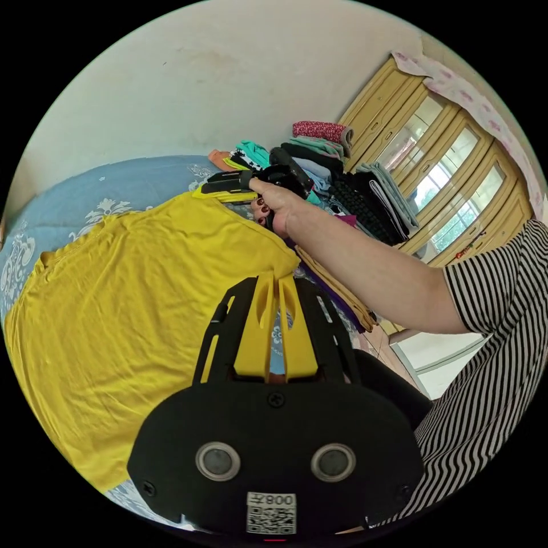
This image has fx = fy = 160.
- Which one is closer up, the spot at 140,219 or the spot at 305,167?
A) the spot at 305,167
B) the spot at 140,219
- B
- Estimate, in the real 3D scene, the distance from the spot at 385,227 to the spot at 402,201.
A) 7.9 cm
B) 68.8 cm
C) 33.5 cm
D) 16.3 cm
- D
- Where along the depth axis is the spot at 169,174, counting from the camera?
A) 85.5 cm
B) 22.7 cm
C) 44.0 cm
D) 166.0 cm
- C
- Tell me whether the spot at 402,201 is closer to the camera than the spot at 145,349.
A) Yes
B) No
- B
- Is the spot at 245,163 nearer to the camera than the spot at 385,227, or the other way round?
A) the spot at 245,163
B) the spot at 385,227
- A
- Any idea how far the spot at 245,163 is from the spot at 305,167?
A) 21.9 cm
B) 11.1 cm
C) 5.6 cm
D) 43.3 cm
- D
